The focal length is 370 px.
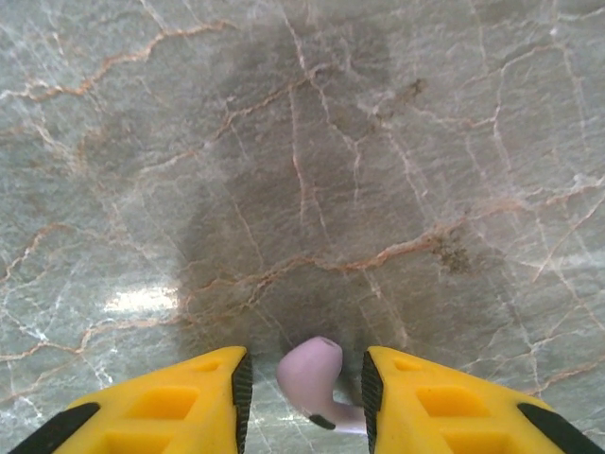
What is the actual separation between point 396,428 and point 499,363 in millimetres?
44

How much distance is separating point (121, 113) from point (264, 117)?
1.11 inches

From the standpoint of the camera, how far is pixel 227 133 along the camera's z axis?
74 mm

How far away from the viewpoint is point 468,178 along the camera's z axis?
0.077 meters

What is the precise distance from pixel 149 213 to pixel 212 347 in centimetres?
3.7

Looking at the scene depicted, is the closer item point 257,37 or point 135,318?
point 257,37

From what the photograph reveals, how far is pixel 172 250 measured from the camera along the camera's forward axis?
0.271 ft

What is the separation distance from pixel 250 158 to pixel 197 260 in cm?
2.7

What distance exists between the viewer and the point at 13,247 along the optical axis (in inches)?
3.25

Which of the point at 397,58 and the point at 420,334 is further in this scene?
the point at 420,334

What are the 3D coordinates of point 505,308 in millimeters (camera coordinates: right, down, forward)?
(47, 20, 87)

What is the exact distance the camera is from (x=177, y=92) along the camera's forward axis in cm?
7.1

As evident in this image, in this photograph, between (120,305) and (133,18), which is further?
(120,305)

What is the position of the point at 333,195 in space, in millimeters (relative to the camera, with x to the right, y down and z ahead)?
(6, -6, 78)

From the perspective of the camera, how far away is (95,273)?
0.278ft

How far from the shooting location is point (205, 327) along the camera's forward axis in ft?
0.294

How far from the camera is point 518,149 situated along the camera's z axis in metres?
0.075
